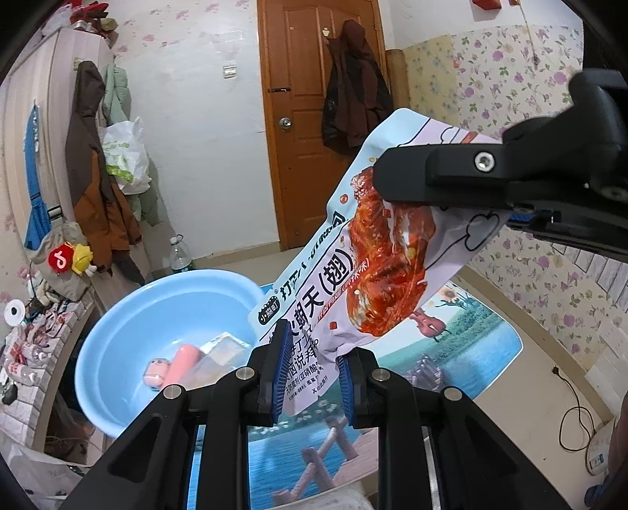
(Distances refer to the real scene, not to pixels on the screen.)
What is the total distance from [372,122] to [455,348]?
1.44 metres

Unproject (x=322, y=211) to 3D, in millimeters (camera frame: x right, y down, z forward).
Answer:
(65, -395, 1718)

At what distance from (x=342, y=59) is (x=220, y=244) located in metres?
1.52

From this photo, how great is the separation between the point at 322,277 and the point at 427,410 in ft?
0.23

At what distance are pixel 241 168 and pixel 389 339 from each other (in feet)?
4.71

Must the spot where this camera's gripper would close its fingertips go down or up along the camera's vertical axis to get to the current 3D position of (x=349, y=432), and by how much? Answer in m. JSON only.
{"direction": "down", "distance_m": 0.136}

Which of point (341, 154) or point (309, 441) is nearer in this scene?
point (309, 441)

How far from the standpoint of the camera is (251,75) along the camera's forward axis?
1.12 metres

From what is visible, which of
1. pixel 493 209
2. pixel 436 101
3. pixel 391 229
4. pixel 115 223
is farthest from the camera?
pixel 436 101

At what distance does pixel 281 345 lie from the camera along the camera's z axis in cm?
9.5

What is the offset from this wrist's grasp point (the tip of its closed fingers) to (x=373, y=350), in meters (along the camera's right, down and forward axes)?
(0.081, 0.078, 0.168)

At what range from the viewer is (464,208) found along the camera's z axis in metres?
0.06

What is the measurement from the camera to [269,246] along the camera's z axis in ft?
5.67

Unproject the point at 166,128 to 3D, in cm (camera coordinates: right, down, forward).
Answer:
(-90.8, -84.9, 111.4)

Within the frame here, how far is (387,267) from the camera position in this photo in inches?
3.23

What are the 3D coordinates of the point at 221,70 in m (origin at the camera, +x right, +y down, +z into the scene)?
(-0.561, -1.196, 1.038)

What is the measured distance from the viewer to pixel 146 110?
1.00 m

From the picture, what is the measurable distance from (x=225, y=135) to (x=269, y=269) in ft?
3.03

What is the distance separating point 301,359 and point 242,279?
0.21 meters

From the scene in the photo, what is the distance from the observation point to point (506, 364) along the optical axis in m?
0.23

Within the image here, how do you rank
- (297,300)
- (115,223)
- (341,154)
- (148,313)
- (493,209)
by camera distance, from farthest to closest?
(341,154), (115,223), (148,313), (297,300), (493,209)

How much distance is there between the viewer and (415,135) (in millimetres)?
82

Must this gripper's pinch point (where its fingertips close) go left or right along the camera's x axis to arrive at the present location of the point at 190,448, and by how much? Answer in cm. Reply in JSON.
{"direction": "left", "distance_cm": 3.8}

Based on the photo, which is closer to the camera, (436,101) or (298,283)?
(298,283)

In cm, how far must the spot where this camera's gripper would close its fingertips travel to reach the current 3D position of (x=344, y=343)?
3.8

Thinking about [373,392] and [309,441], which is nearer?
[373,392]

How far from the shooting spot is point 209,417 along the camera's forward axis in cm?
5.3
